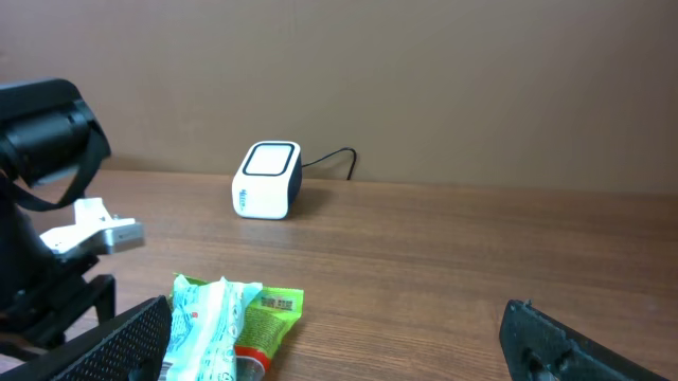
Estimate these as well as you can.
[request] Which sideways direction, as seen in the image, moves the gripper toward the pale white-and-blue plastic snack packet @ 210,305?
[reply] Left.
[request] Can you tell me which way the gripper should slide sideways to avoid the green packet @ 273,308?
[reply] Right.
